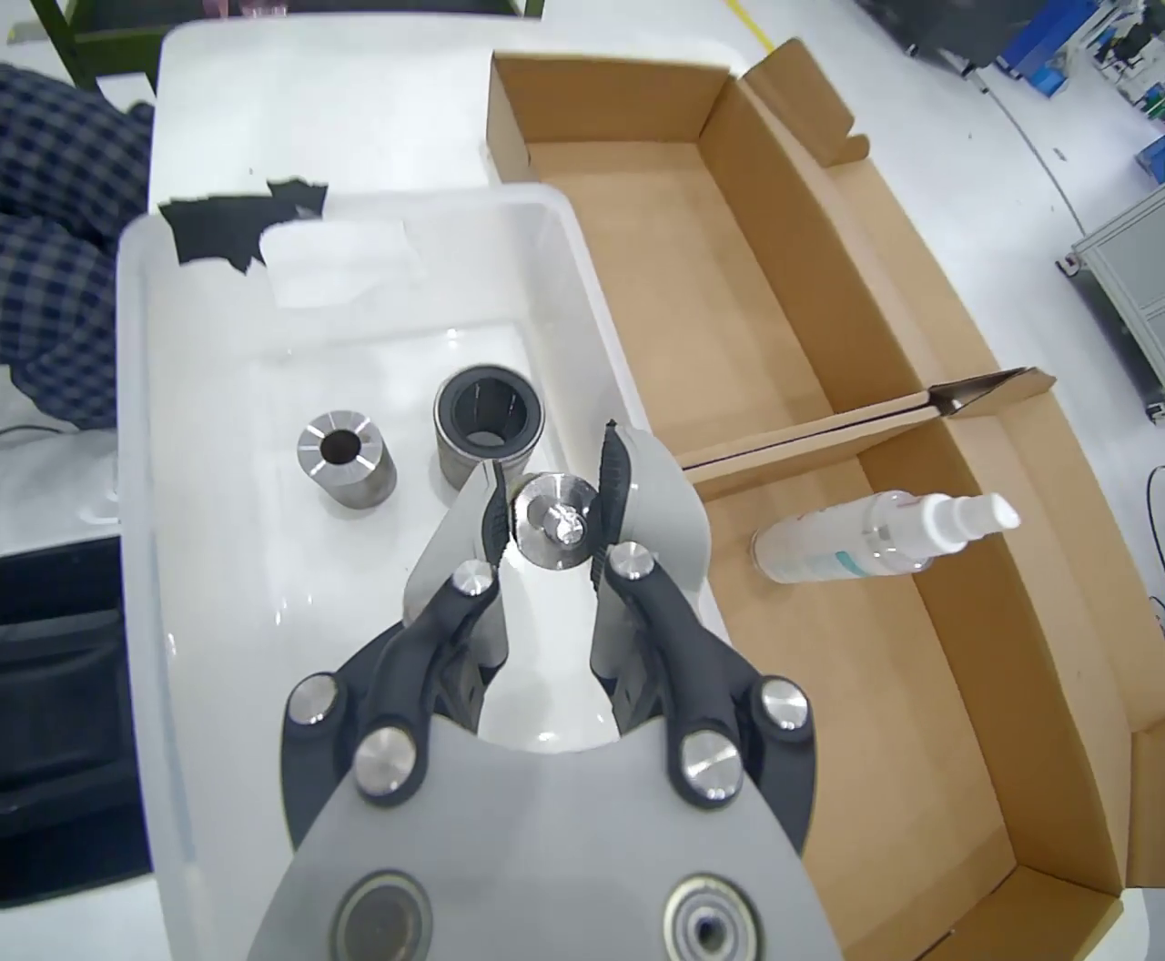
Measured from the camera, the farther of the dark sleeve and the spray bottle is the dark sleeve.
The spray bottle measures 4 centimetres across.
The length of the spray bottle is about 14 centimetres.
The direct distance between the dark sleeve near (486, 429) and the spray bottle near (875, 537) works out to 20 centimetres.
